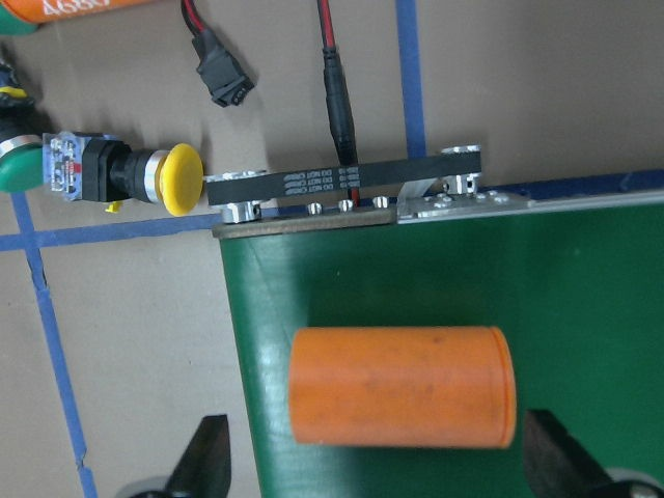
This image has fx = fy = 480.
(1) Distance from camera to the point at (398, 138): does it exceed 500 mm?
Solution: No.
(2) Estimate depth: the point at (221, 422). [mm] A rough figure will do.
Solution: 140
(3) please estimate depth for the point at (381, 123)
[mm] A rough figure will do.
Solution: 258
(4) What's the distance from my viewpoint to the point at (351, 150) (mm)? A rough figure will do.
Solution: 257
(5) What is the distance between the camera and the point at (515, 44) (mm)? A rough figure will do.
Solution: 243
